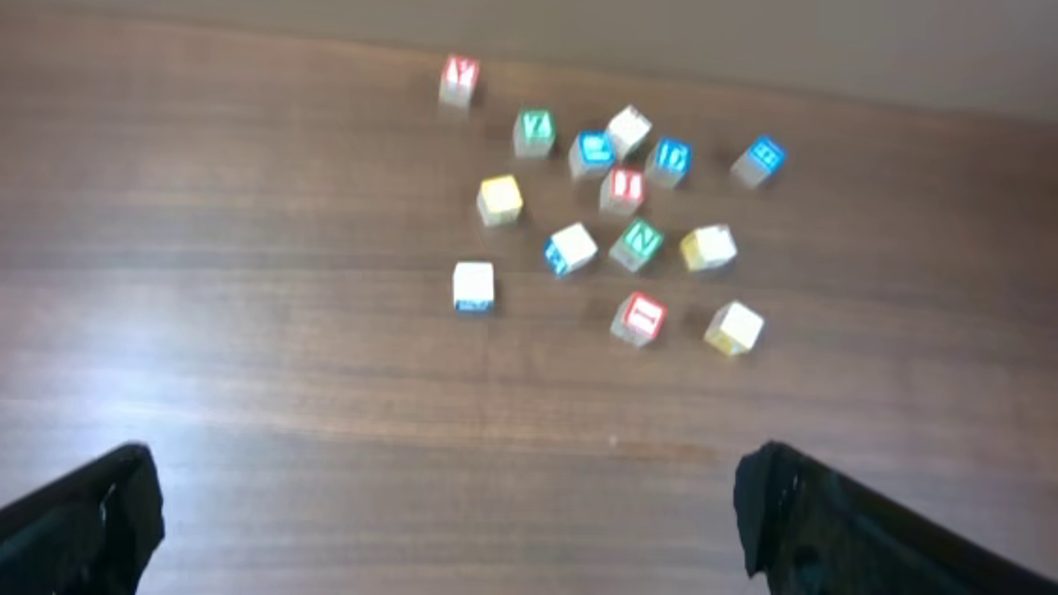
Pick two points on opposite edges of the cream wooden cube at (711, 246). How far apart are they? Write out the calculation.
Physical size: about 4.5 cm
Endpoints: (683, 256), (733, 239)
Size in the image = sqrt((733 - 683)^2 + (256 - 239)^2) = 53 px
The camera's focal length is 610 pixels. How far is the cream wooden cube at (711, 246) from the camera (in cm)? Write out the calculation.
Distance from the camera = focal length * physical size / size in the image = 610 * 4.5 / 53 = 51.8 cm
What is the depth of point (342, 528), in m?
0.440
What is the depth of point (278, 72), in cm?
59.9
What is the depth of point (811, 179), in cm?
61.7
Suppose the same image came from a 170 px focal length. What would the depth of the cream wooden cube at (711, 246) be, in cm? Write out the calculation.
Distance from the camera = focal length * physical size / size in the image = 170 * 4.5 / 53 = 14.4 cm
